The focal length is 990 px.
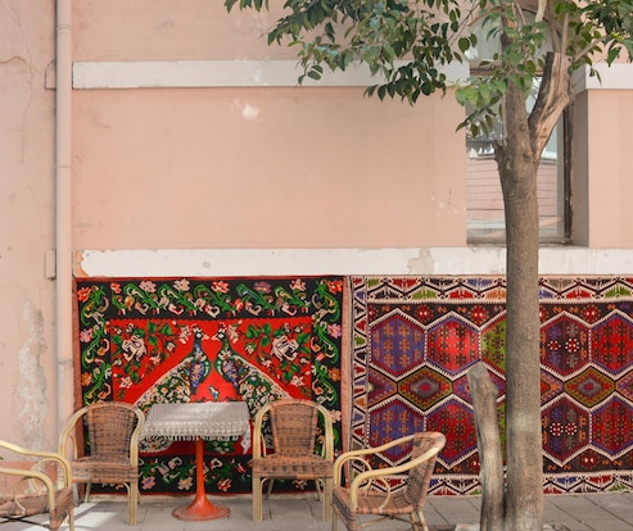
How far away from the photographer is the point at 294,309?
26.2 feet

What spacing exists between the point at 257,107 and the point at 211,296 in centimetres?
159

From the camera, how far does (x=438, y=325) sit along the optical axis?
8030mm

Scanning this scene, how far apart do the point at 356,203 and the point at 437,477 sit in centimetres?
234

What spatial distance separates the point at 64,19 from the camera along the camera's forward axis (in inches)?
313

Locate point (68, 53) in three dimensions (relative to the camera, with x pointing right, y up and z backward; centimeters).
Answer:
(-196, 168, -794)

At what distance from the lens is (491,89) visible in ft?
18.7

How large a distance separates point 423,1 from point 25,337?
4062 millimetres

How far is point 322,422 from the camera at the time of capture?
806 centimetres

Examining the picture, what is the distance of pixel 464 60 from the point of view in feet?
27.1

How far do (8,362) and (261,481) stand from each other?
2.29 metres

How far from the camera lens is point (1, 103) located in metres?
7.97

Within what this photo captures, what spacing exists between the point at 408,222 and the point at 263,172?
4.11ft

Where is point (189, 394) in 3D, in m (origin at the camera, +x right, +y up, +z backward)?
(-1.02, -1.04, -7.97)

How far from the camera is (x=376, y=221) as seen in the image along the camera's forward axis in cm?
808

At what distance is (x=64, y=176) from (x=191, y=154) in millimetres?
1013

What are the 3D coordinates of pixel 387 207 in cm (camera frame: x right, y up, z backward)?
(58, 48, -809)

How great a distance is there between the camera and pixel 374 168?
8092 mm
